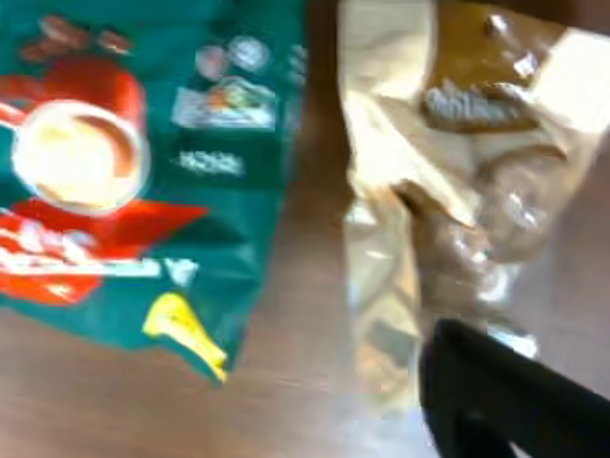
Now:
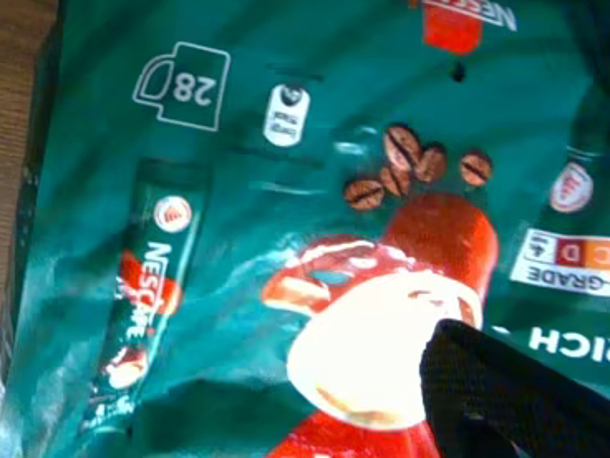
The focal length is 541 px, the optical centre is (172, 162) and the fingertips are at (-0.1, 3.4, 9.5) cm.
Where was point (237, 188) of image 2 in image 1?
out of view
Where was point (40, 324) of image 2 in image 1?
out of view
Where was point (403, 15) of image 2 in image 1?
out of view
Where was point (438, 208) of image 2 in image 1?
[85, 62]
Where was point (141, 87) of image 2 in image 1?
out of view
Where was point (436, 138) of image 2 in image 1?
[86, 23]
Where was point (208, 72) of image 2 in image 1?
out of view
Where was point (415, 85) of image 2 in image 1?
out of view
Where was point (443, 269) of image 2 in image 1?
[93, 100]
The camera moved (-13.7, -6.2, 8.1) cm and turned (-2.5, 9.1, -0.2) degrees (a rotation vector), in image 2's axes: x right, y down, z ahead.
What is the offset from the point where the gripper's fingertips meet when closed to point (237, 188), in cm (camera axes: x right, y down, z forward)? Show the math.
Match in image 1: out of view, so can't triangulate
Estimated depth ≈ 11.7 cm
Right of the camera = (x - centre x) * depth / focal length = (237 - 172) * 11.7 / 541 = 1.4 cm
Down from the camera = (y - centre y) * depth / focal length = (188 - 162) * 11.7 / 541 = 0.6 cm
Offset = (right, down, depth) - fingertips = (1.4, 0.6, 11.7) - (-0.1, 3.4, 9.5) = (1.5, -2.8, 2.2) cm
Between the fingers? no
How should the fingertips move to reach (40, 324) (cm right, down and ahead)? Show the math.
Match in image 1: out of view, so can't triangulate
Estimated depth ≈ 12.4 cm
Right of the camera = (x - centre x) * depth / focal length = (40 - 172) * 12.4 / 541 = -3.0 cm
Down from the camera = (y - centre y) * depth / focal length = (324 - 162) * 12.4 / 541 = 3.7 cm
Offset = (right, down, depth) - fingertips = (-3.0, 3.7, 12.4) - (-0.1, 3.4, 9.5) = (-2.9, 0.3, 2.9) cm
Between the fingers? no
